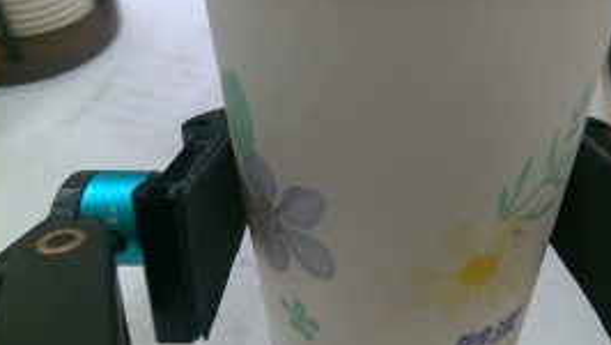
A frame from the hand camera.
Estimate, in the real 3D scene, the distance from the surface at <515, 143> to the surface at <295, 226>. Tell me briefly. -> About 35 millimetres, straight-line.
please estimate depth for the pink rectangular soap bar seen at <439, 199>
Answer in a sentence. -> This photo doesn't show any pink rectangular soap bar.
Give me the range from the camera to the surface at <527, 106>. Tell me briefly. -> About 62 millimetres.
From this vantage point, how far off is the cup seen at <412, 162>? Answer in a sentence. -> It's roughly 65 millimetres from the lens.
